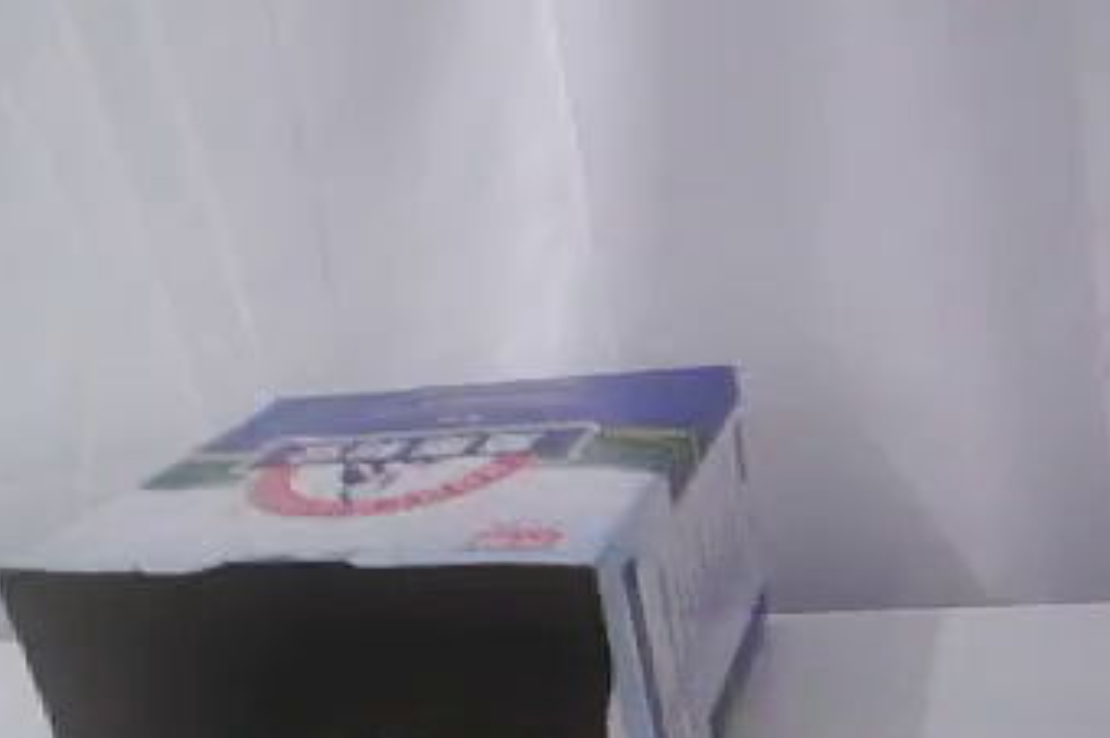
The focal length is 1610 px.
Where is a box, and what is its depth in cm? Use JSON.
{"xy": [406, 638], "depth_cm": 79.6}
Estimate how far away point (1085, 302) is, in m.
0.78
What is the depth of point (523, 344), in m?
0.86
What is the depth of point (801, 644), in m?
0.76
